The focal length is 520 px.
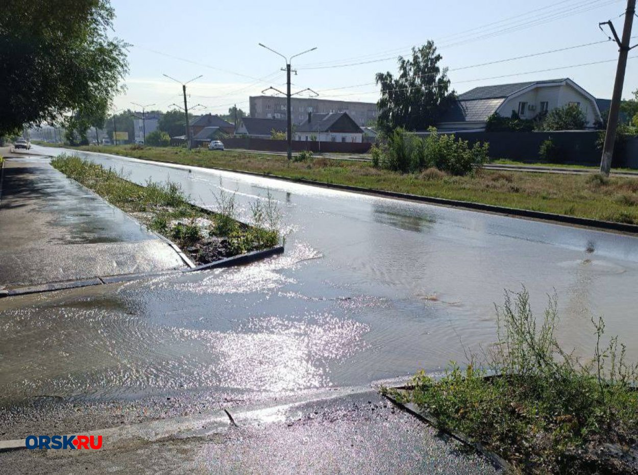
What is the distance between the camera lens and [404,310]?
247 inches

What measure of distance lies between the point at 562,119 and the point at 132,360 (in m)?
48.5

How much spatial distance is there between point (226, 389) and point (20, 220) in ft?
32.3

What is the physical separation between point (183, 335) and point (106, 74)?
80.9 ft

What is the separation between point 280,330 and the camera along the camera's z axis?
552 cm

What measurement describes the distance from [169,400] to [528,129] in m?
50.1

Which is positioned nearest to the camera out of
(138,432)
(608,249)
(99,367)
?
(138,432)

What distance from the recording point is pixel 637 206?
48.8ft

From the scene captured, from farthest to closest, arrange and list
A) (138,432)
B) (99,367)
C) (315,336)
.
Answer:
(315,336) → (99,367) → (138,432)

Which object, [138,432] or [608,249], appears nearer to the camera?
[138,432]

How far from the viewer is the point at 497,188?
19.6 metres

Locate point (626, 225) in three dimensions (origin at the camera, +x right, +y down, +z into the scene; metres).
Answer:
(7.22, -0.29, 12.19)

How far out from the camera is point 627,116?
65.1 metres

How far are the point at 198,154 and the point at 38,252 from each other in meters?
49.9

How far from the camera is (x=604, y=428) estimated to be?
3.43 meters

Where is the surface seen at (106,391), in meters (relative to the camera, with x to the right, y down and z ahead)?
(-1.68, 1.22, 4.11)

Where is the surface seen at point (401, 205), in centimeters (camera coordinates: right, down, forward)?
(260, -101, 1623)

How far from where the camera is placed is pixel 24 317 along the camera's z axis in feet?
18.8

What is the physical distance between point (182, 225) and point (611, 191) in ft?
49.3

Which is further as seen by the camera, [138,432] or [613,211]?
[613,211]

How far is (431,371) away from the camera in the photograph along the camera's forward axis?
4633 mm

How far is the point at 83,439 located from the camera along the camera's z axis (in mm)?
3412

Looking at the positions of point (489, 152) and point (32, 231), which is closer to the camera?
point (32, 231)
